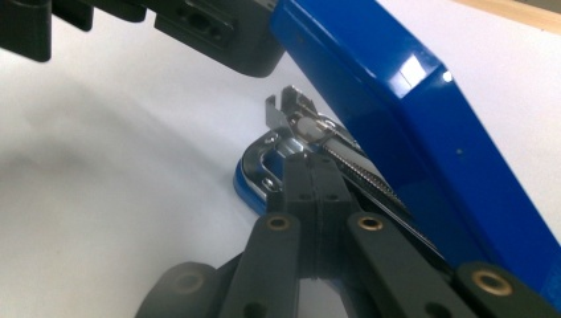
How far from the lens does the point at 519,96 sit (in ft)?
0.570

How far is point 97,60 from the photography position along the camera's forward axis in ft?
0.667

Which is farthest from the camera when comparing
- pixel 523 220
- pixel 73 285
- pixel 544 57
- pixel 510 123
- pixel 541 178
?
pixel 544 57

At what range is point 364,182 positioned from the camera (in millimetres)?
100

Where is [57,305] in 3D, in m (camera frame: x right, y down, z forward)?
(-0.082, 0.054, 0.105)

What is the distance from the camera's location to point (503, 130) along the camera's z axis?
6.17 inches

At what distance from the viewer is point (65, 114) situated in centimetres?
16.9

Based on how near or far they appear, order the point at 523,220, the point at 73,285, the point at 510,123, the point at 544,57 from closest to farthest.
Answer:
the point at 523,220 → the point at 73,285 → the point at 510,123 → the point at 544,57

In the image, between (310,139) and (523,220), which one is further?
(310,139)

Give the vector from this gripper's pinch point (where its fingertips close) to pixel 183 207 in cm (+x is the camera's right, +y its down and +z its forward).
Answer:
(-5.2, 1.5, 1.7)

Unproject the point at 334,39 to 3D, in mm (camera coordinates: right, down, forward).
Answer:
(13, -30, 72)

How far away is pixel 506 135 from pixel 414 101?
125mm

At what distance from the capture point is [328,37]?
7.2 cm

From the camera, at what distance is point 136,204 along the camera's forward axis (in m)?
0.131

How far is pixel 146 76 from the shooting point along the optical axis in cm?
19.1

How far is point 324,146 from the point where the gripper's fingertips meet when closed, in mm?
15

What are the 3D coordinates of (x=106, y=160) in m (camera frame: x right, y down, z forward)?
(-0.089, 0.001, 0.147)

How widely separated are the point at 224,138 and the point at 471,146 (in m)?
0.115

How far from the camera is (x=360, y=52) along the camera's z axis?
7.1 cm

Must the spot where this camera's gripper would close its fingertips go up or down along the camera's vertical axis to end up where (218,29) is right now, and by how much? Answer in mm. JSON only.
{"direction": "up", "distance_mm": 46}

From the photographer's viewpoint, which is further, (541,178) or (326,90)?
(541,178)

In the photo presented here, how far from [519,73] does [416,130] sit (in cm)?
18.0

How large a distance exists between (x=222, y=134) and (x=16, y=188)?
0.101m

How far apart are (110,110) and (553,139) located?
0.247 m

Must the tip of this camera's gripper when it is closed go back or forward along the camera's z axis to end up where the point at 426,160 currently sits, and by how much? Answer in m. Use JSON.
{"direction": "back", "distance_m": 0.044}

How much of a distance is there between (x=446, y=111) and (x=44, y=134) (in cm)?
19.4

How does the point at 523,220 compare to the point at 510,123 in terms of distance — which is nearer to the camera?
the point at 523,220
